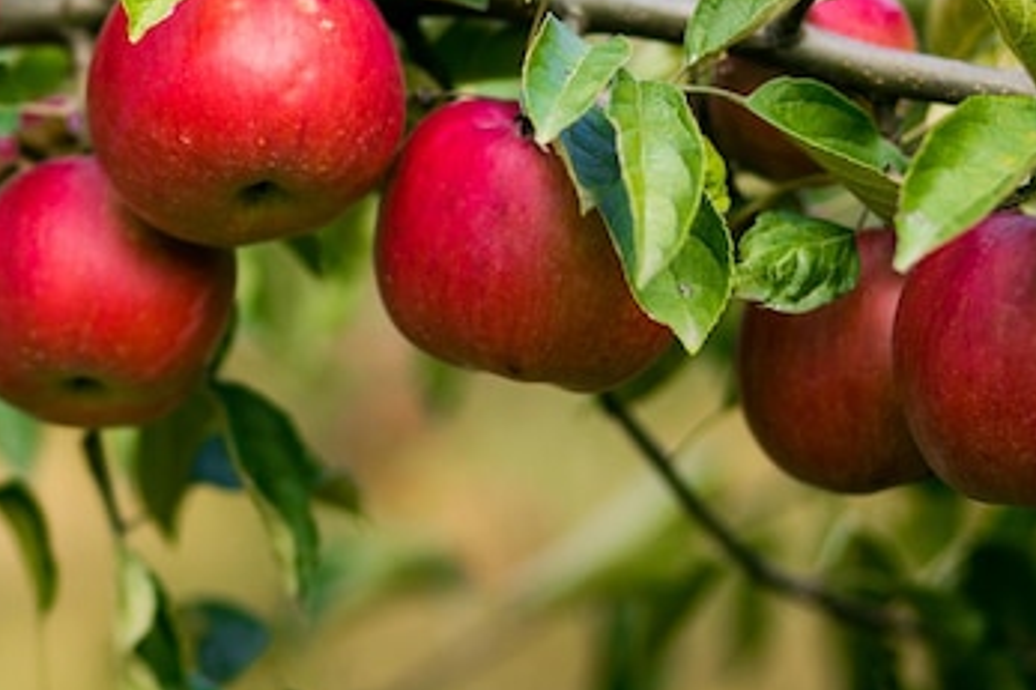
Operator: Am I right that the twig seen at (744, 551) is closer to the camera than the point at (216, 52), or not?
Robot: No
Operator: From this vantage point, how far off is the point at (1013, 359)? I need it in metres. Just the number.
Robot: 0.617
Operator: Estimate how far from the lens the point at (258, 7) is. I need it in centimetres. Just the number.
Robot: 64.7
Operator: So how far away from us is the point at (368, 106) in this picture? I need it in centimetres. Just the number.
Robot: 65.4
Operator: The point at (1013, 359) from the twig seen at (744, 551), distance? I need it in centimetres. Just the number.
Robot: 25.4
